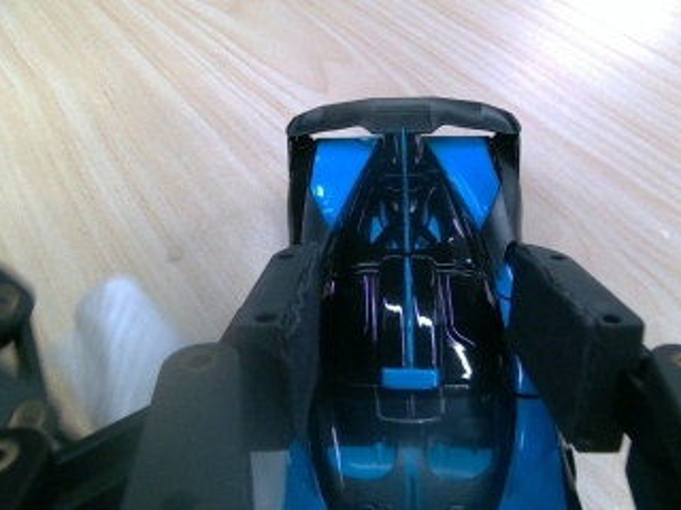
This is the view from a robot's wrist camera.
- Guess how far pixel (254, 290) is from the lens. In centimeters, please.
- 7.8 cm
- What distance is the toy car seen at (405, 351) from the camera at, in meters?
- 0.083 m
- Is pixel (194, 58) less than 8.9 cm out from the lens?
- No
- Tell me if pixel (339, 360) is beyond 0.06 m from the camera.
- Yes
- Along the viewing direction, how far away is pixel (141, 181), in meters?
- 0.177 m
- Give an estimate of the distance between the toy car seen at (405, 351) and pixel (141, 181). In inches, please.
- 5.3 in
